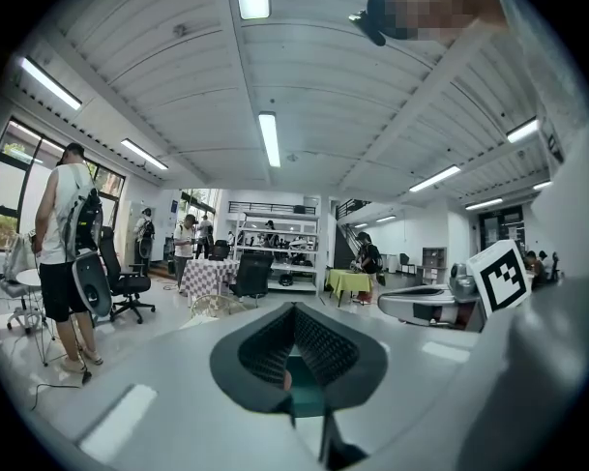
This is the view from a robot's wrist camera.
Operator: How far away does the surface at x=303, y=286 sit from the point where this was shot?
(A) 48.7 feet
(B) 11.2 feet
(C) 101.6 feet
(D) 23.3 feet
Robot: (B) 11.2 feet
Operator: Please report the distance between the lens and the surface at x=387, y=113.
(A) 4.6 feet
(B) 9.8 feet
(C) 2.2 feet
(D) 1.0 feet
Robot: (A) 4.6 feet
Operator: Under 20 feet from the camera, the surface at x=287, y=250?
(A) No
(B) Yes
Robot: (B) Yes
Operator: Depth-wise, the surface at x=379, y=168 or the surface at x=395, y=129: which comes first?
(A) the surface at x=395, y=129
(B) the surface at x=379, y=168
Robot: (A) the surface at x=395, y=129
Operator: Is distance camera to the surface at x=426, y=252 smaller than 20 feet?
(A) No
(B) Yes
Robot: (B) Yes
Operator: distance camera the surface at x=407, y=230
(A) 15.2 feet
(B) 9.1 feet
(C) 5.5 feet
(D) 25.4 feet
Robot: (A) 15.2 feet
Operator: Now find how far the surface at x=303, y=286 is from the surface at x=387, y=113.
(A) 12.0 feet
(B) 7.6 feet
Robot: (A) 12.0 feet
